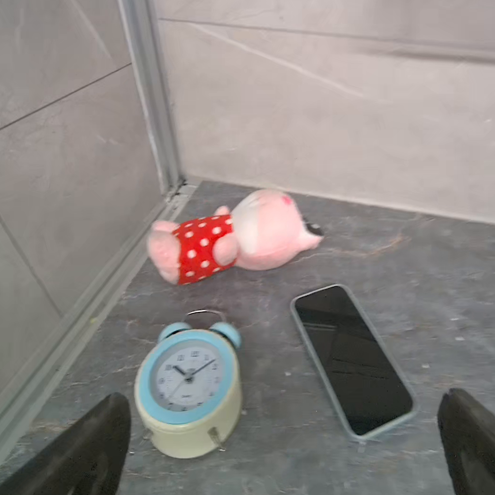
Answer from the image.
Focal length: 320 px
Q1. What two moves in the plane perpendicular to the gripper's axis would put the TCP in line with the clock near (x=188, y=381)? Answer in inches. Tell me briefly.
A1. Shift 3.0 in left and 5.0 in down.

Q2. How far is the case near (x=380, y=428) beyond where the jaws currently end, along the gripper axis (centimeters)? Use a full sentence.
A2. The approach-axis offset between the TCP and the case near (x=380, y=428) is 11.3 cm.

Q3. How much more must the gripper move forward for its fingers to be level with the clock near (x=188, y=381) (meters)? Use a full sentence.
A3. In the pointing direction, the distance still to close between the jaws and the clock near (x=188, y=381) is 0.119 m.

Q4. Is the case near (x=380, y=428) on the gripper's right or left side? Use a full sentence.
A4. Relative to my fingers, the case near (x=380, y=428) is on my right.

